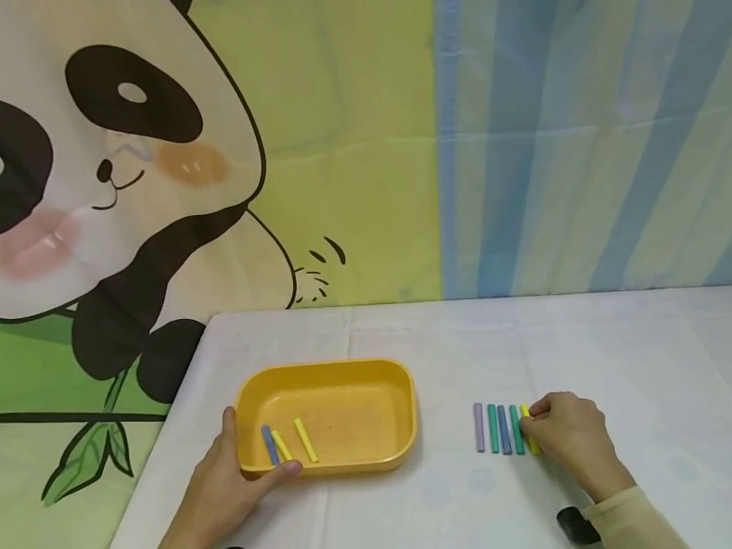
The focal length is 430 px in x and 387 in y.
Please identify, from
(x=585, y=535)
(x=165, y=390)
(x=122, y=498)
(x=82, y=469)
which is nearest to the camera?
(x=585, y=535)

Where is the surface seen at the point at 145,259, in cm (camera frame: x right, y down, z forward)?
(-31.1, -2.4, 63.1)

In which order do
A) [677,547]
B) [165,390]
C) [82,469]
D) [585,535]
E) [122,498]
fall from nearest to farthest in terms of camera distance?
[677,547], [585,535], [82,469], [122,498], [165,390]

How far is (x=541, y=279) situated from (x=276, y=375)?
0.458m

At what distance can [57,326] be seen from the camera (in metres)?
0.518

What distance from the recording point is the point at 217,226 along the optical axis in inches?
26.49

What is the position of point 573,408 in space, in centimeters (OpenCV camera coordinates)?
(24.0, 17.2, 48.5)

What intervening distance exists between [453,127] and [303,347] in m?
0.449

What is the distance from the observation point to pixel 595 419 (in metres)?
0.478

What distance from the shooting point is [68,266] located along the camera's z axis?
1.776 feet

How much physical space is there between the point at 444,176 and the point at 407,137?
0.080 meters

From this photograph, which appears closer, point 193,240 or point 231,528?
point 231,528

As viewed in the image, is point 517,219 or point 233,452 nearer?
point 233,452

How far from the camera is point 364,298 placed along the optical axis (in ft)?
2.590

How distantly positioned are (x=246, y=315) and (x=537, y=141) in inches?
22.75

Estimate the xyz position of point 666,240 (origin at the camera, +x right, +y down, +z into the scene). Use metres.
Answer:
(0.452, -0.056, 0.637)

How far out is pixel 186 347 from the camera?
0.739 m

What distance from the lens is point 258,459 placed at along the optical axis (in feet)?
1.904

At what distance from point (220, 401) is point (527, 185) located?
570mm

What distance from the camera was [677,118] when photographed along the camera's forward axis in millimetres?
499

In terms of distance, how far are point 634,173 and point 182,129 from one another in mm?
574

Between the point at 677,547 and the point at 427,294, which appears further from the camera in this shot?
the point at 427,294

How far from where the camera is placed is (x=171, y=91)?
1.764 feet
